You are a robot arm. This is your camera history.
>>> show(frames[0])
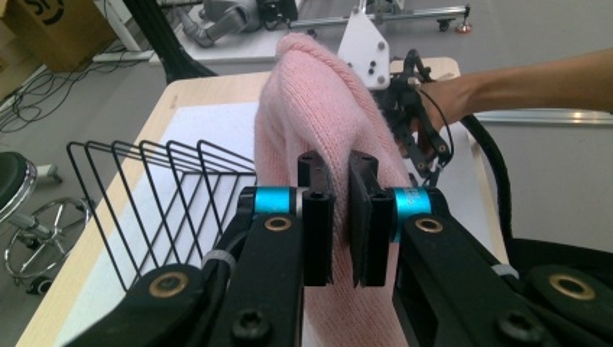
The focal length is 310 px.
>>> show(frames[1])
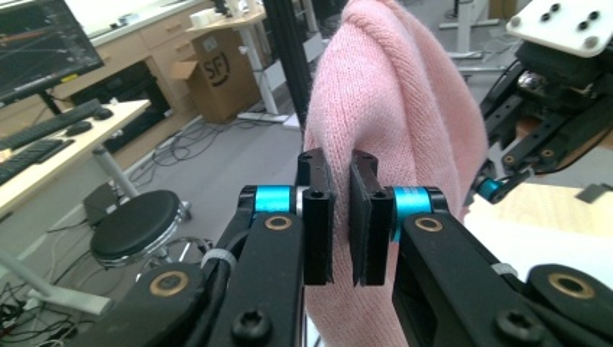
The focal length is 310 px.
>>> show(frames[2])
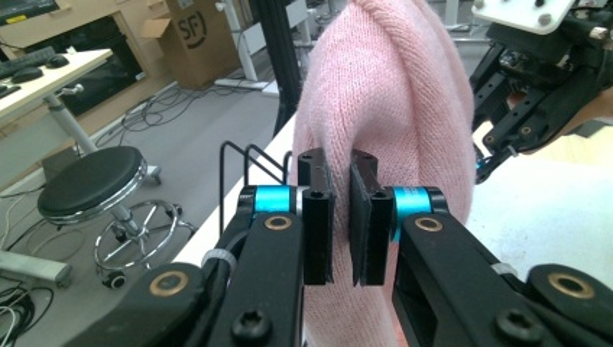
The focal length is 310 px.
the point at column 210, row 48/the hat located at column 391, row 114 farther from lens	point at column 210, row 48
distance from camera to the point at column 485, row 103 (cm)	23.7
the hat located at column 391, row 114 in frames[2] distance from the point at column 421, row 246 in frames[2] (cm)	6.5
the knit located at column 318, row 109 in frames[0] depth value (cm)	11.5
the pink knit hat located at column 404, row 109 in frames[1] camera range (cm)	12.6
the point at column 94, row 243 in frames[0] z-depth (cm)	46.6
